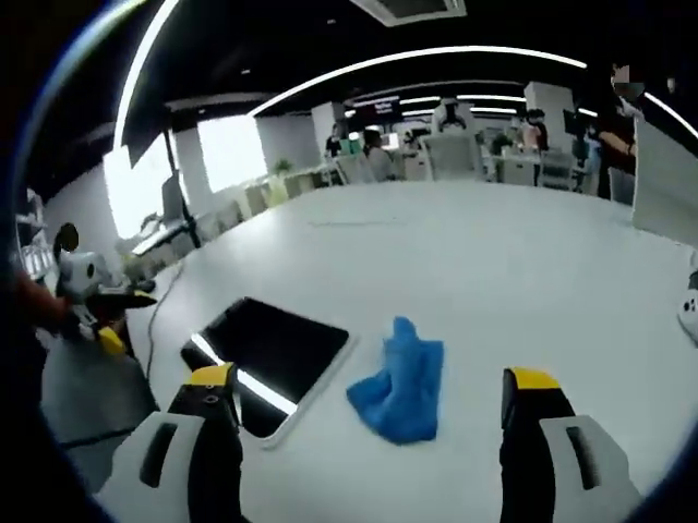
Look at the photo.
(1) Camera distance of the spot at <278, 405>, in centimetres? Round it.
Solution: Looks like 18 centimetres.
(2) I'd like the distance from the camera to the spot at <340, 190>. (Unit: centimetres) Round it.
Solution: Around 113 centimetres.
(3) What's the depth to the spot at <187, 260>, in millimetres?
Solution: It's 638 millimetres away.
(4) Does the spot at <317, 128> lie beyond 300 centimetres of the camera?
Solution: Yes
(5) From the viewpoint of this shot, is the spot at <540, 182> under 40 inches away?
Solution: No
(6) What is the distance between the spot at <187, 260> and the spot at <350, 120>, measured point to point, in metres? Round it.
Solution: Roughly 4.01 metres in a straight line.
